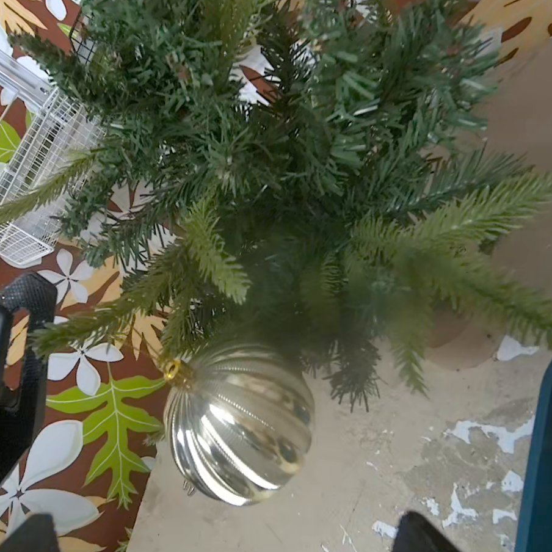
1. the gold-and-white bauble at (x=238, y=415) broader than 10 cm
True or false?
false
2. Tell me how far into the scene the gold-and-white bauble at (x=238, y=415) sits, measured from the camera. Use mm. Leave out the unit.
176
